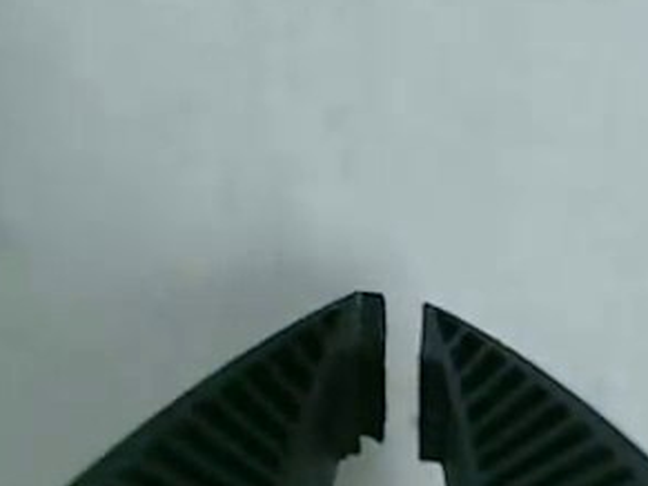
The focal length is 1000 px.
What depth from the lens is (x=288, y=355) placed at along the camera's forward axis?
11.8cm

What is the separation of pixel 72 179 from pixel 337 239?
37 millimetres

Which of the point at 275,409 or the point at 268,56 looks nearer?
the point at 275,409

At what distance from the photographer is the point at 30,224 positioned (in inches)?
5.54

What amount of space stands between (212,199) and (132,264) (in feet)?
0.045

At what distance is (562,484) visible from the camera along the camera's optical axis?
9.4 centimetres

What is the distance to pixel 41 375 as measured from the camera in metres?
0.140

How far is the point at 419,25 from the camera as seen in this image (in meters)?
0.137

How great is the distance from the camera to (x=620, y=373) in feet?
0.435

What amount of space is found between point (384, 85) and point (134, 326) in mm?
47

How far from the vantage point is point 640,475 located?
0.306ft

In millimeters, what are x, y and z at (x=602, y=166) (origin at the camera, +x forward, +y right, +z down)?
(134, 38, -10)

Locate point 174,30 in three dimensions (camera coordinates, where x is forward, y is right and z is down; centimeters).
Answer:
(14.0, -2.0, -2.9)

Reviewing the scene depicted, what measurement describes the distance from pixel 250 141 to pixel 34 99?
30 mm

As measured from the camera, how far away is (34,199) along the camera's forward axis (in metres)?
0.141

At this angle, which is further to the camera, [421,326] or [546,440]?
[421,326]

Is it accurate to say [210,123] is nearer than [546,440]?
No

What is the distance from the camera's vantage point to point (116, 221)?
14.0 centimetres

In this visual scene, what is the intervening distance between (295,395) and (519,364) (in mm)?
25

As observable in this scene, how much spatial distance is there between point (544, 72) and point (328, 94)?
0.030m

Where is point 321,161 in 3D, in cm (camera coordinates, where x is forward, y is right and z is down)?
(13.7, 0.0, -1.1)
